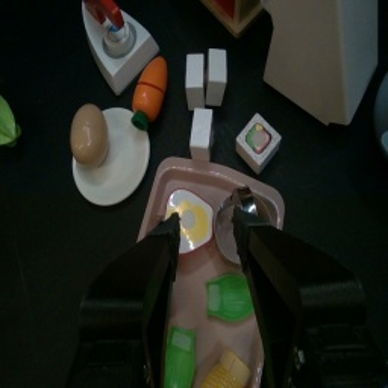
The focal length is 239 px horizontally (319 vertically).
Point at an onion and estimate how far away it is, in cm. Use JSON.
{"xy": [91, 135], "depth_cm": 24.4}
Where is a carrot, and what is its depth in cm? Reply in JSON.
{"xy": [149, 90], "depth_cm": 26.0}
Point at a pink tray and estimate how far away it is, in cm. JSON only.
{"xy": [164, 205], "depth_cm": 26.2}
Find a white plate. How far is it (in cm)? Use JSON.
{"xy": [114, 181], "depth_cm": 26.9}
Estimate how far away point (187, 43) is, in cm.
31.1
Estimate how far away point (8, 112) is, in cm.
28.0
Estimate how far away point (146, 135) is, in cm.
27.2
